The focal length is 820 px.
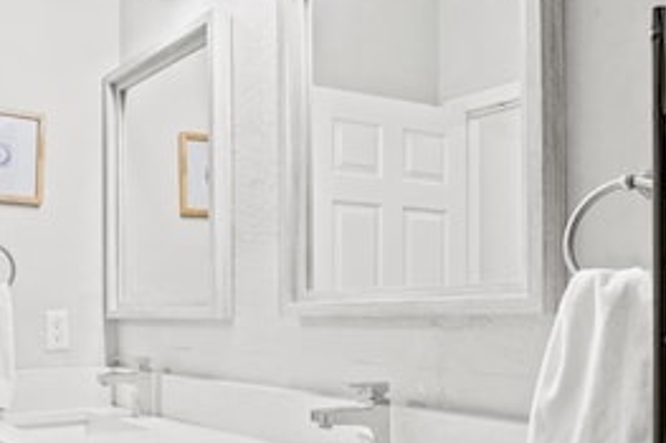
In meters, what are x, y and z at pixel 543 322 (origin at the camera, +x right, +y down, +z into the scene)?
(0.31, 0.16, 1.36)

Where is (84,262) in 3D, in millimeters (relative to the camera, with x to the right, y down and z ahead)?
(-762, 121, 2439)

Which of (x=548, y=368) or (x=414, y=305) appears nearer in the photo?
(x=548, y=368)

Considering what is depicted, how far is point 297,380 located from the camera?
1.80m

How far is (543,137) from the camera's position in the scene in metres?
1.35

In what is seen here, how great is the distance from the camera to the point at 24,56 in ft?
7.76

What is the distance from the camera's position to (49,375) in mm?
2293

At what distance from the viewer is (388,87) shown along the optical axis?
5.45 feet

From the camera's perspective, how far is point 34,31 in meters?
2.40

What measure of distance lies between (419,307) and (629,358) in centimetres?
46

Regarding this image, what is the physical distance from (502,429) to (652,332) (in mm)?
363

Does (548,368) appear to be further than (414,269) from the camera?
No

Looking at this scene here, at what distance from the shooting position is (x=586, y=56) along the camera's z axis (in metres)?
1.35

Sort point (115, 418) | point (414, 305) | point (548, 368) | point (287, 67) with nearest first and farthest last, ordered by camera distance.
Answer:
point (548, 368), point (414, 305), point (287, 67), point (115, 418)

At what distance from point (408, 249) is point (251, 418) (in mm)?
591

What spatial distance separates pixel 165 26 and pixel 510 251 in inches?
52.7

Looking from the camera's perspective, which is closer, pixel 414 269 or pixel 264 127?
pixel 414 269

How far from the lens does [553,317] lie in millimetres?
1347

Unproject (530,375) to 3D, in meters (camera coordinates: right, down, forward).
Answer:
(0.30, 0.25, 1.37)

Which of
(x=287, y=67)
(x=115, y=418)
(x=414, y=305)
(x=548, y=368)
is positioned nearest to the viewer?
(x=548, y=368)

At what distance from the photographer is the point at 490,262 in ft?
4.71

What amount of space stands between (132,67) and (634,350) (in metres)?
1.70

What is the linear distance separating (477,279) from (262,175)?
66cm
